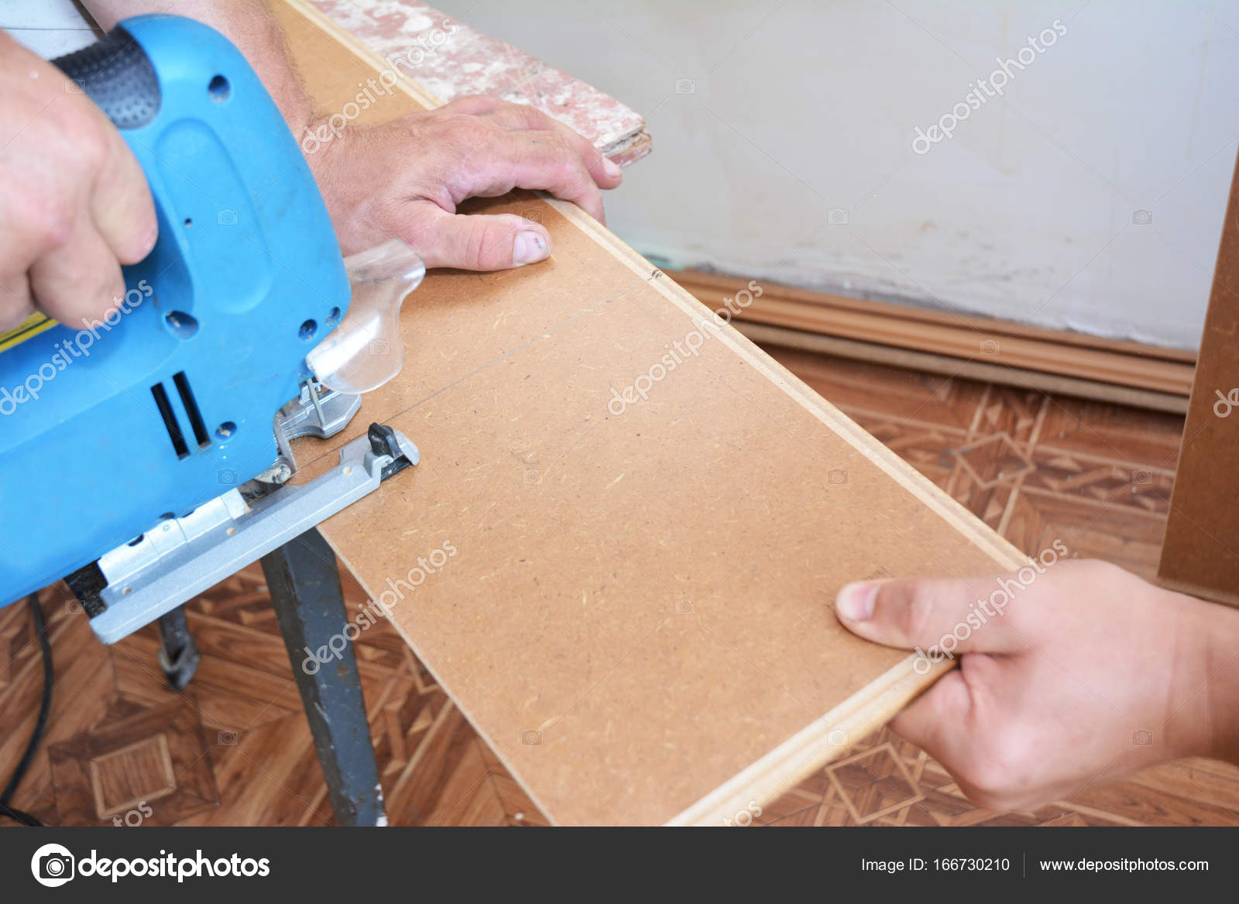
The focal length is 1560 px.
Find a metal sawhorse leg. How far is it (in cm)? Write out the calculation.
Position in the image: (332, 677)
Edge pixels: (293, 541), (365, 823)
Size in pixels = √((365 − 293)² + (823 − 541)²) = 291 px
Physical size ≈ 25.0 cm
Distance = focal length × physical size / size in pixels = 1560 × 25.0 / 291 = 134.0 cm
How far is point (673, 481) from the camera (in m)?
1.08
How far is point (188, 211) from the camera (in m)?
0.94
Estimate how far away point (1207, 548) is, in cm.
180.6
